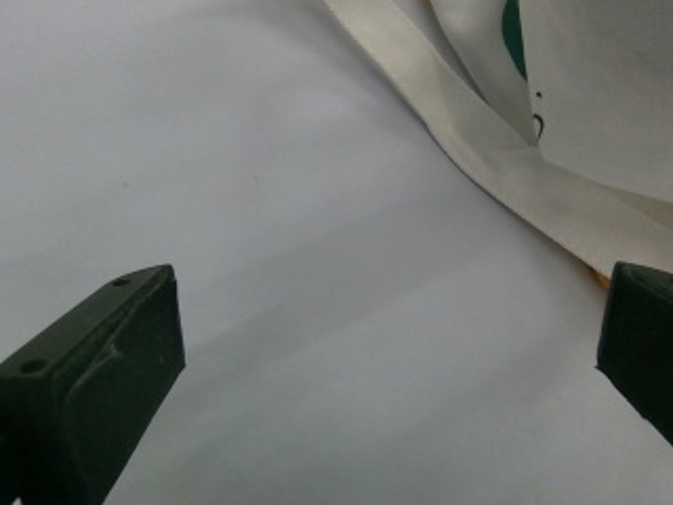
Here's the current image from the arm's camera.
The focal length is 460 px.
> What distance is the surface at x=577, y=226 from the camera at?
Somewhere near 159 millimetres.
> Given the surface at x=491, y=394 and the surface at x=472, y=146, return the one farther from the camera.
The surface at x=472, y=146 is the more distant one.
> dist the surface at x=99, y=19 to the white table at x=160, y=158?
58 millimetres
> what is distance of the white table at x=160, y=158 to the camera
The white table at x=160, y=158 sits about 148 millimetres away.
> Any idea how far the surface at x=154, y=379 is from the surface at x=472, y=146?
roughly 136 millimetres
> How far away from the viewer does the surface at x=99, y=19 sit?
That's 159 millimetres.
> Seen from the camera, which is farther off, the surface at x=369, y=381 or the surface at x=154, y=379?
The surface at x=369, y=381 is deeper.
